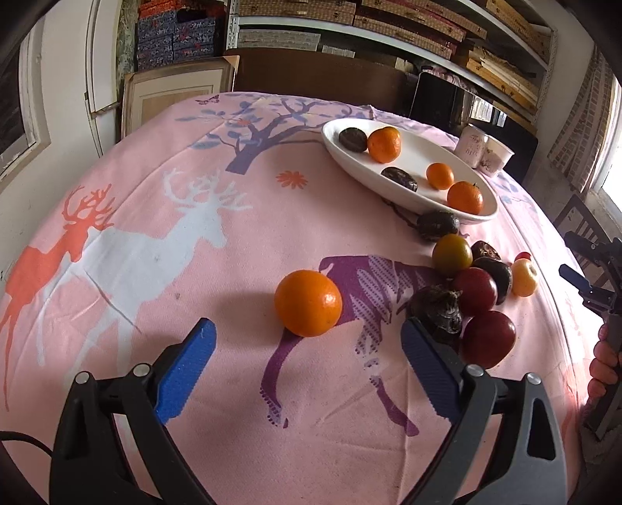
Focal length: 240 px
In this image, would the loose orange located at <309, 302> be right or left of the white oval plate located at <419, 155>? -> left
The loose orange located at <309, 302> wider than 4.8 cm? Yes or no? -> no
in the photo, does the loose orange located at <309, 302> have to go down or up to get to the white oval plate located at <419, 155>? -> up
Tell me whether the white oval plate located at <419, 155> has to head closer to the camera or farther from the camera to reach the loose orange located at <309, 302>. -> closer
